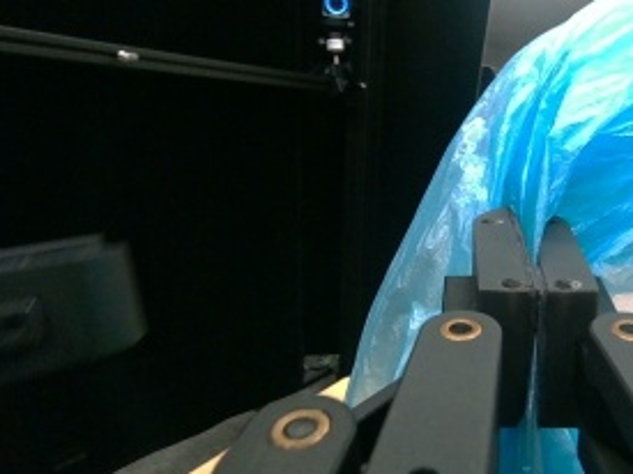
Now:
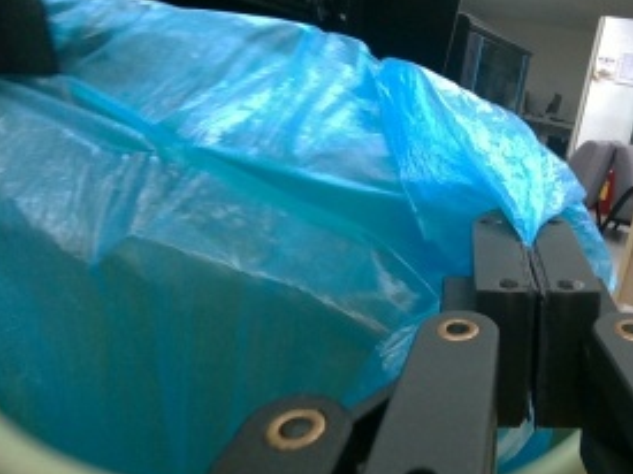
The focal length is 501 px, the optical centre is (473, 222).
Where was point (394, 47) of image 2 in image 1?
[418, 109]
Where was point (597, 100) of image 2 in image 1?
hidden
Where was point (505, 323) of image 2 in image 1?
on the gripper
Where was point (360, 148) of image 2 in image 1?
out of view
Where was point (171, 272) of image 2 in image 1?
out of view
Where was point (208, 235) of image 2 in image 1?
out of view
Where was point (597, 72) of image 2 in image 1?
hidden
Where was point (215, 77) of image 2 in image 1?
out of view
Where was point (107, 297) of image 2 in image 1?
out of view
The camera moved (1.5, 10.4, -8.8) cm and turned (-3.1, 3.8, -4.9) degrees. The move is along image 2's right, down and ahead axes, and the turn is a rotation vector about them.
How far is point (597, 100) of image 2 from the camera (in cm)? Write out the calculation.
Same point in image 1: hidden, so can't triangulate
Depth by eye: about 495.2 cm
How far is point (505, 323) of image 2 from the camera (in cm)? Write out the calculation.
Same point in image 1: it moves with the camera, so can't triangulate
Depth by eye: about 8.1 cm
